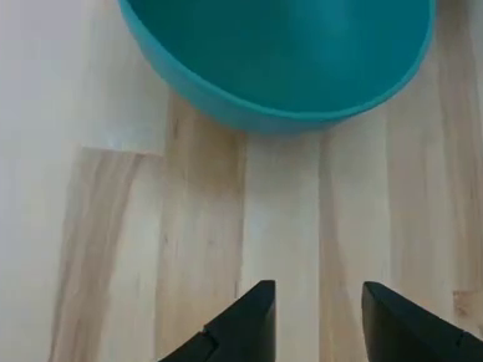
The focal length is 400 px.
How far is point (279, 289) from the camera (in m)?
0.217
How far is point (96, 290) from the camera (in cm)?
19.0
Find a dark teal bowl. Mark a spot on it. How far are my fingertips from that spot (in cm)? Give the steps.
Where the fingertips would meet: at (321, 298), depth ≈ 11.0 cm
Dark teal bowl: at (280, 56), depth ≈ 23.6 cm
Forward = object depth − fingertip depth = 23.6 − 11.0 = 12.6 cm
Right of the fingertips ≈ -1.2 cm
Down from the fingertips ≈ -11.9 cm
Straight-line distance = √(forward² + right² + down²) = √(12.6² + (-1.2)² + (-11.9)²) = 17.4 cm
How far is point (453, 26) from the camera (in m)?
0.288
